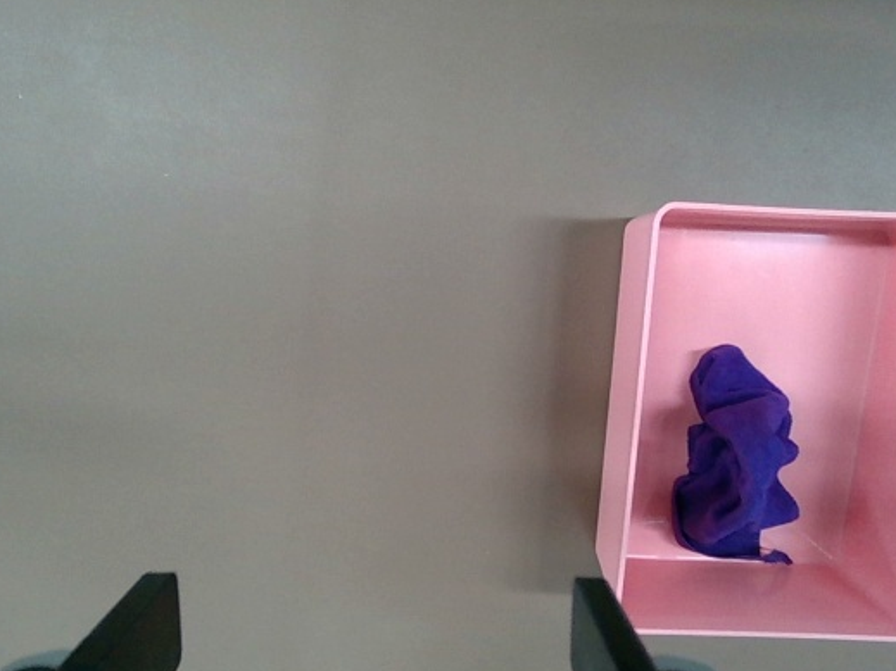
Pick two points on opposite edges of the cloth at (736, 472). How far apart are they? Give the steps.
Real size ~ 18.7 cm
Opposite edges: (736, 347), (736, 558)
Size in pixels = 558 - 347 = 211 px
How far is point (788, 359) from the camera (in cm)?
56.9
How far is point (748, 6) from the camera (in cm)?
51.6
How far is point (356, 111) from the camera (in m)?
0.53
